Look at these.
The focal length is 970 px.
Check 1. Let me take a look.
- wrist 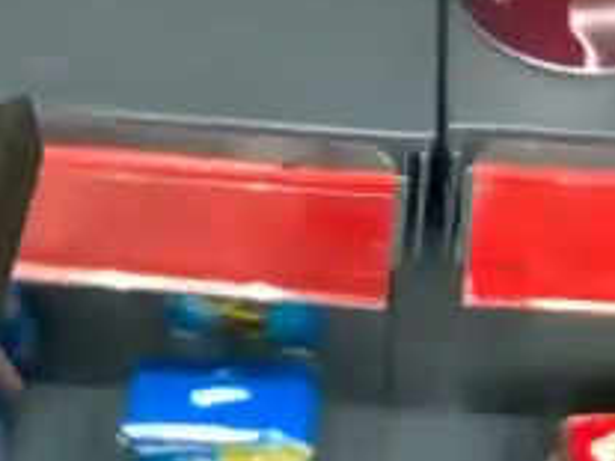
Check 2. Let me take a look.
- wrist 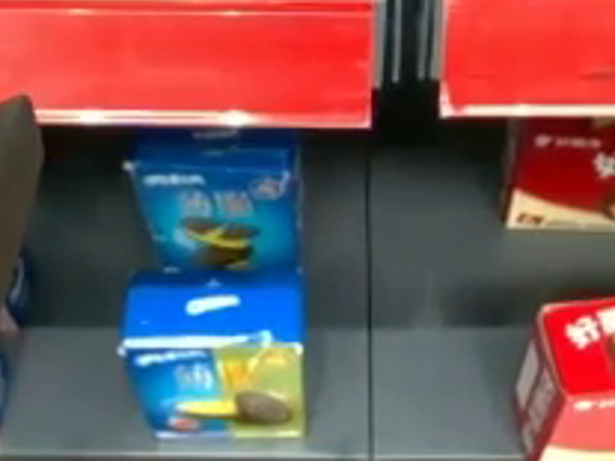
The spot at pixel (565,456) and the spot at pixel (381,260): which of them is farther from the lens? The spot at pixel (381,260)
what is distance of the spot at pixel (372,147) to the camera 29.1 in
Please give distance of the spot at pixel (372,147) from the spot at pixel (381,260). 3.8 in
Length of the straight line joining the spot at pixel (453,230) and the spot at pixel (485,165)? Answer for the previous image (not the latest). 0.9 in
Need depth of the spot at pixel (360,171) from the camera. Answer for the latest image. 28.9 in
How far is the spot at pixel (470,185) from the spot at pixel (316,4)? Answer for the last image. 18.4 in
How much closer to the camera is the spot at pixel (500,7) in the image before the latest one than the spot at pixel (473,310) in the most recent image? 16.5 in
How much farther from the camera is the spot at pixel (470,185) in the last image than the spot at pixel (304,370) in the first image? 7.7 in
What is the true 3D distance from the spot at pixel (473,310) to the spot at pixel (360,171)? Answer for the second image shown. 5.5 in
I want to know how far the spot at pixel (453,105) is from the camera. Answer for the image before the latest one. 9.9 in
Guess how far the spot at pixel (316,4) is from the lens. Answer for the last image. 10.6 in
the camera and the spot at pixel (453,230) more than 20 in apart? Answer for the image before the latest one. No
